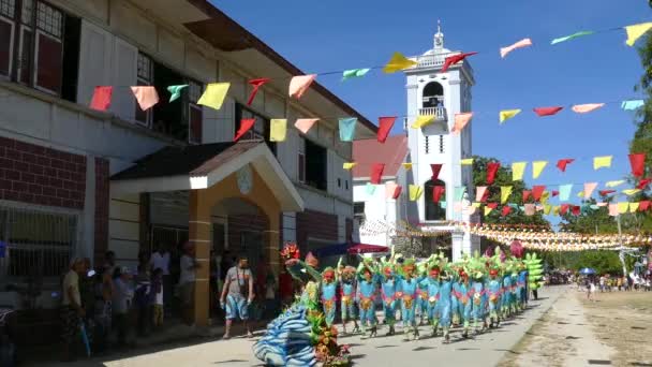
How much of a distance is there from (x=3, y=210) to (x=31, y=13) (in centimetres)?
338

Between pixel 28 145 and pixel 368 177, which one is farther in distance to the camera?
pixel 368 177

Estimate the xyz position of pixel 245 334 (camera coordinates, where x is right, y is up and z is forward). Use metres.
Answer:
(-1.65, -3.07, 13.77)

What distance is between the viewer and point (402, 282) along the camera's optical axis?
14.2 metres

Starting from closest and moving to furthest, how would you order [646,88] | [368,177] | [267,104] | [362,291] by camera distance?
1. [362,291]
2. [267,104]
3. [646,88]
4. [368,177]

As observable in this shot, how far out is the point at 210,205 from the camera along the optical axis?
43.6 ft

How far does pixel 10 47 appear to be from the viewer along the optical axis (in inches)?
429

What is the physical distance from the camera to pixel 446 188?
149 feet

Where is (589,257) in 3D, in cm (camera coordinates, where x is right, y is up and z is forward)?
(2313, -645, 5941)

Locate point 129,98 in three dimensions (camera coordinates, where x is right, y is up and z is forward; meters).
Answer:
(-3.93, 1.70, 13.51)

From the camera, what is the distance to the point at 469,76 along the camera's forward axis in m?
47.8

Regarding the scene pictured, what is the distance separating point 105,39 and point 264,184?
471 centimetres

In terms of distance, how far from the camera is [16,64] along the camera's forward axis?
11.0 meters

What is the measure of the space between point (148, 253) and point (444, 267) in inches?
238

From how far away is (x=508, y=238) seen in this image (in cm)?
3747

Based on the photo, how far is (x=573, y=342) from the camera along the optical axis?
42.0 ft

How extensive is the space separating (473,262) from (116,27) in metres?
9.34

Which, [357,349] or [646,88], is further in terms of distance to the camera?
[646,88]

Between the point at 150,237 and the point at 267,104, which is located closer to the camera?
the point at 150,237

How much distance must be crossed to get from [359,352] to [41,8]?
7.97 meters

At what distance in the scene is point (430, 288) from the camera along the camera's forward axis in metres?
13.3

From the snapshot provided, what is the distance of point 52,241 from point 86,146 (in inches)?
73.9

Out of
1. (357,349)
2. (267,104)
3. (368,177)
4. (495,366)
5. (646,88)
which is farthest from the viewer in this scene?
(368,177)
